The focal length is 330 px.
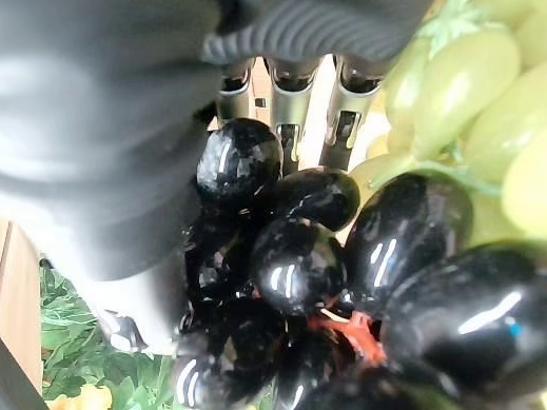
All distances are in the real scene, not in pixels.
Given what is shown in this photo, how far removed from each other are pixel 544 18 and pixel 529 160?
0.041m

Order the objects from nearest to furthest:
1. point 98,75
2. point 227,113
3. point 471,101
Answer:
point 98,75
point 471,101
point 227,113

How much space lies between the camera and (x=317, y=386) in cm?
6.9

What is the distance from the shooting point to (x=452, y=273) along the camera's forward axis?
6.7cm

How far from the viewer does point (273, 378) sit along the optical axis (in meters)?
0.088

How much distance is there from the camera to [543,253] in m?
0.063

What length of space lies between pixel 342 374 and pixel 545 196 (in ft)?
0.180

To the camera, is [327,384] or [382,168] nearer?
[327,384]

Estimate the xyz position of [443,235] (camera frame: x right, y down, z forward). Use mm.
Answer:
(39, 7, 81)

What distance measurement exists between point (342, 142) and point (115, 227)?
9.9cm

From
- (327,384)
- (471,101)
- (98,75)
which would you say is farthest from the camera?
(471,101)

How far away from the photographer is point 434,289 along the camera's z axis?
6.7 cm

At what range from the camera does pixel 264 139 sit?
0.342 feet

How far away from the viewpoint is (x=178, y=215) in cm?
7.0

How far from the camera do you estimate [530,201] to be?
0.249 feet

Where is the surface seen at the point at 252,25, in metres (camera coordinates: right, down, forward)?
(-0.004, -0.030, 0.061)

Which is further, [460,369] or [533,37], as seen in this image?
[533,37]

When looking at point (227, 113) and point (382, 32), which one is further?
point (227, 113)

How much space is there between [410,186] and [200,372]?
0.071 meters

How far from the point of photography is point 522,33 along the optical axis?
9.5cm

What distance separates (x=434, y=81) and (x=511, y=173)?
0.106 feet

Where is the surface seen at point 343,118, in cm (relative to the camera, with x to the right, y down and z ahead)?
(2.5, -3.1, 12.9)
